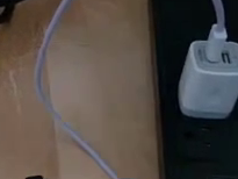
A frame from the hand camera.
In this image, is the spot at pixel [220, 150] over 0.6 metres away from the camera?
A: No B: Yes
A
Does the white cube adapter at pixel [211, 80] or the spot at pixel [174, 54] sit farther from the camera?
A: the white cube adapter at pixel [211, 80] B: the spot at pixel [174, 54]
B
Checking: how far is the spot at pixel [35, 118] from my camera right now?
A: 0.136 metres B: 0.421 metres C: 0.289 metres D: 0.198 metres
C
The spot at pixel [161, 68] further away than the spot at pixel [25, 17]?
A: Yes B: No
B
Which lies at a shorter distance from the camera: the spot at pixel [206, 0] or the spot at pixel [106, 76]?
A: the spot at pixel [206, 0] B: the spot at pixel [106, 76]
B
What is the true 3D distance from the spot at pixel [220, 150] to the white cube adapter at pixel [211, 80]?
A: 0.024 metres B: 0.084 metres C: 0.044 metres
C
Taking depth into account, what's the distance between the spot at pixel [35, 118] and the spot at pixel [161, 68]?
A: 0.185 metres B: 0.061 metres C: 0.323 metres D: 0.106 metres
D
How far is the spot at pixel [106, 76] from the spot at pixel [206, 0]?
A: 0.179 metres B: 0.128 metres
B
